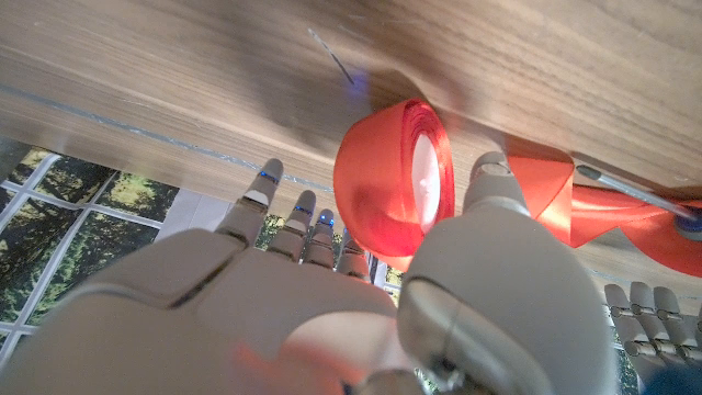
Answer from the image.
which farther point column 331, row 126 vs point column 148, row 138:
Point column 148, row 138
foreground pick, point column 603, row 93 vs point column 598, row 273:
Point column 603, row 93
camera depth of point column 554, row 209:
16 centimetres
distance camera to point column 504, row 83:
13 centimetres
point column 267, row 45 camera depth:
14 centimetres
